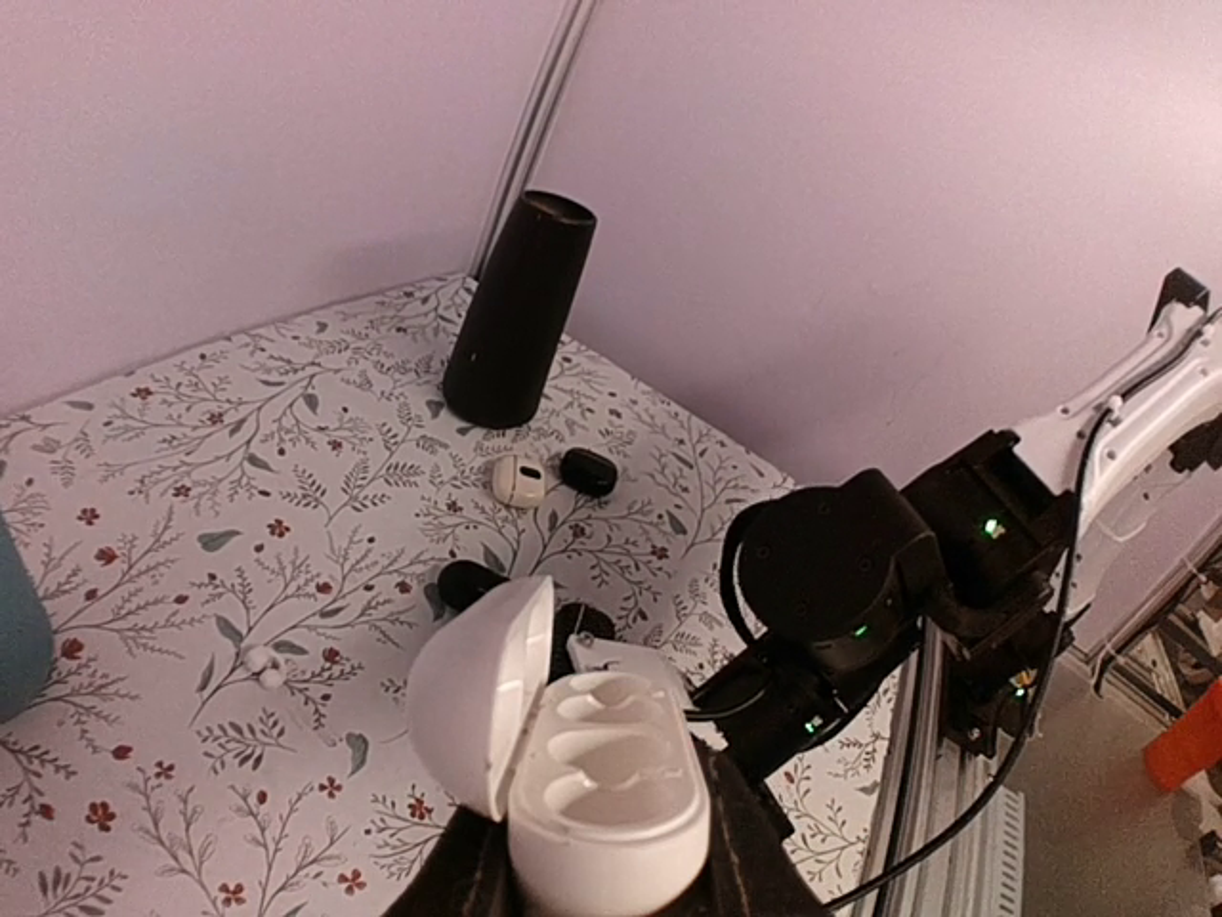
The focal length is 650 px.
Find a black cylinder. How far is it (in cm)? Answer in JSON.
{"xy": [520, 306], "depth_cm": 54.2}
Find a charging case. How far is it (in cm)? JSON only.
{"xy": [583, 759], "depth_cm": 7.4}
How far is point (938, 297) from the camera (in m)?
0.646
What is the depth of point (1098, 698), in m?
0.633
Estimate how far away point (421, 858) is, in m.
0.287
